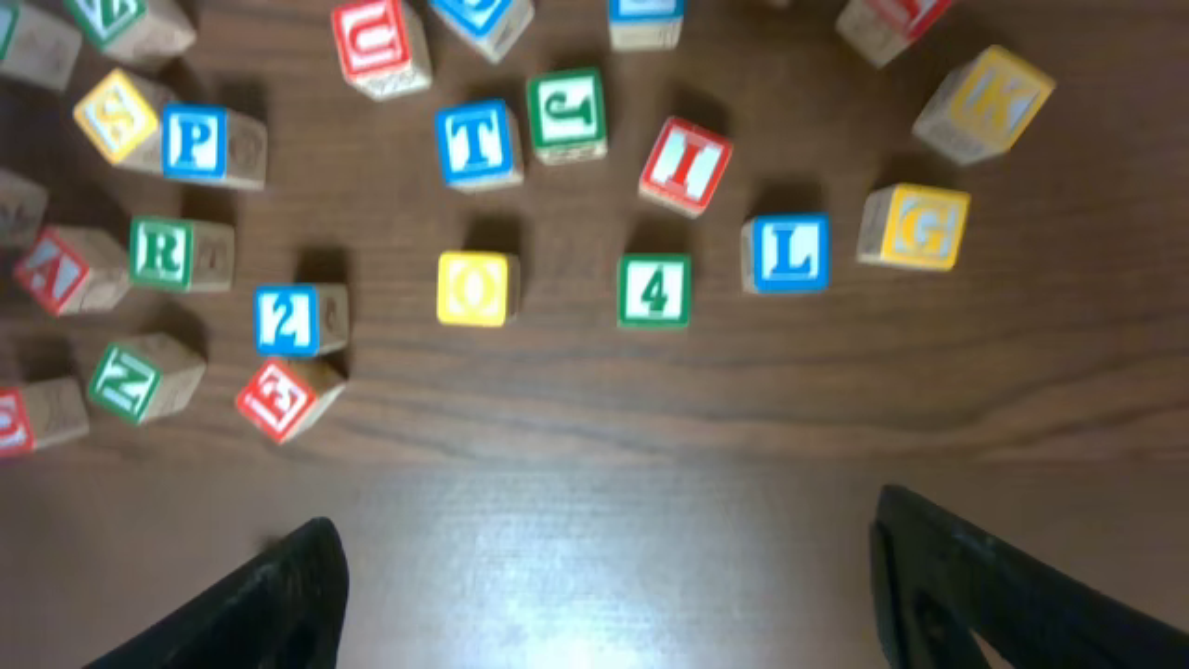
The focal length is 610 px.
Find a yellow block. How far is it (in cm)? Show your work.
Location: (472, 270)
Edge pixels: (472, 326), (477, 253)
Span in the image = √((477 − 472)² + (326 − 253)²) = 73 px
Physical span ≈ 3.1 cm
Depth = focal length × physical span ÷ span in the image = 610 × 3.1 ÷ 73 = 25.9 cm
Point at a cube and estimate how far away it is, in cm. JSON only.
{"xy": [993, 93], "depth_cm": 23.7}
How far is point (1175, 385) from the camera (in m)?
0.272
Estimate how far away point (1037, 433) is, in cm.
27.9
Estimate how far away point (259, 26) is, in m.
0.287
